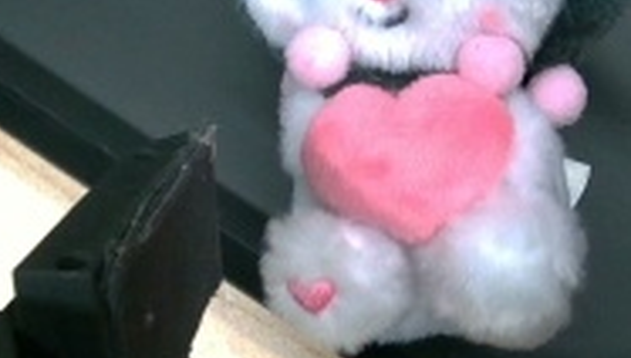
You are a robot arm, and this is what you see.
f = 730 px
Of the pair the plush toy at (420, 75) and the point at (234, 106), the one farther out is the point at (234, 106).
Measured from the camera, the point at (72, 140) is 0.161 m away.
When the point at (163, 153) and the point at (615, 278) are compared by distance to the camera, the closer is the point at (163, 153).
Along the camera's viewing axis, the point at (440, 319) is 0.110 m out.
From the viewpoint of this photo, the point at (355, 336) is 0.116 m away.
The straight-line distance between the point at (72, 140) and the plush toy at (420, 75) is 0.084 m.
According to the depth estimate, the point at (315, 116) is 0.114 m from the camera.
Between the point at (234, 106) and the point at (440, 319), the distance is 0.073 m.
